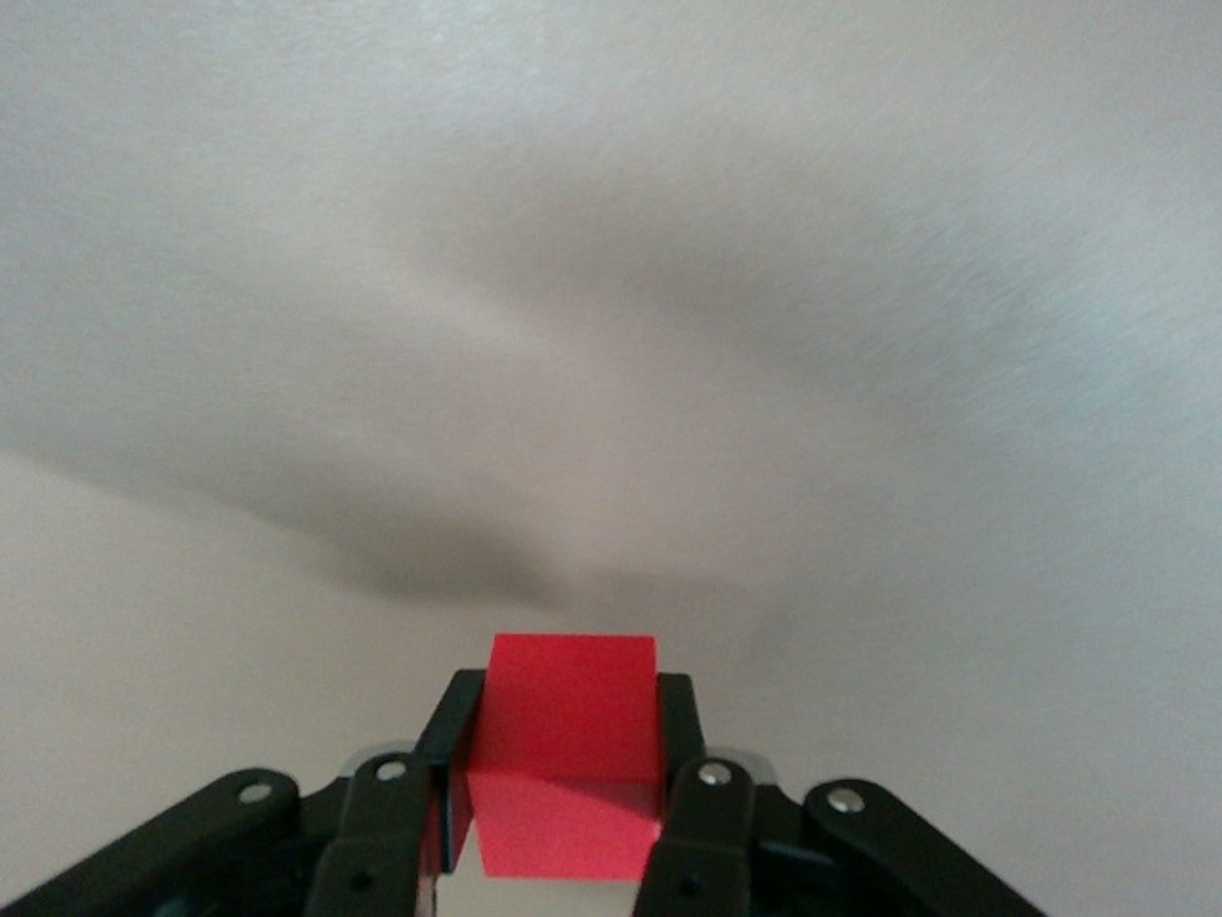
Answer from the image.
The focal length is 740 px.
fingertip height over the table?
1.7 inches.
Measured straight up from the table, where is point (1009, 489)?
0.0 inches.
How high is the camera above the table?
6.6 inches.
